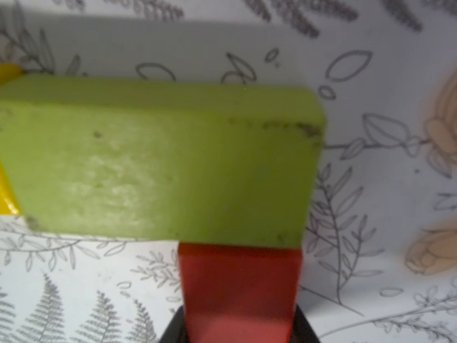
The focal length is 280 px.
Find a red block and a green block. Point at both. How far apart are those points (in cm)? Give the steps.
Red block: pixel (240, 284), depth ≈ 7.1 cm
Green block: pixel (129, 158), depth ≈ 5.4 cm
Offset across the image ≈ 3.7 cm
Depth offset = 7.1 - 5.4 = 1.7 cm
Straight-line distance = sqrt(offset across the image^2 + depth offset^2) = sqrt(3.7^2 + 1.7^2) = 4.1 cm
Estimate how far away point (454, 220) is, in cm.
7.9
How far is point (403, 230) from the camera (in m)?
0.081
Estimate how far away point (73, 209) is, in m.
0.061
